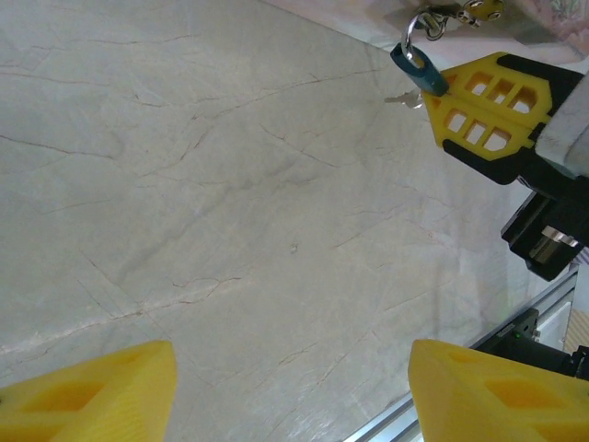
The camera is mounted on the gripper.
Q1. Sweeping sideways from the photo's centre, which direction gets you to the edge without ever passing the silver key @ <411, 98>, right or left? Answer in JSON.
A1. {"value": "left"}

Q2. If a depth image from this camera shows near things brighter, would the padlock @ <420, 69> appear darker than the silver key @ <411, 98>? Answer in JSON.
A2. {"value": "no"}

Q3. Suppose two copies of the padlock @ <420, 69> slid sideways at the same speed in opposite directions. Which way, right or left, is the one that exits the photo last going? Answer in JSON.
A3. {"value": "left"}

